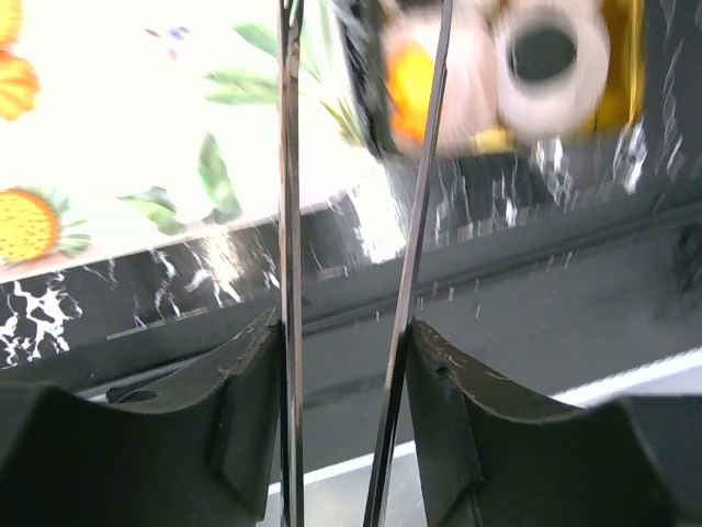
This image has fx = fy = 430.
Depth of the point at x=352, y=483 from the viewer (cm)?
Looks like 37.1 cm.
Depth of the point at x=462, y=269 from the viewer (cm)?
Looks like 34.6 cm.
Depth of the point at x=121, y=153 from the viewer (cm)?
Looks like 29.6 cm.
Depth of the point at x=235, y=226 from the viewer (cm)?
Looks like 30.4 cm.
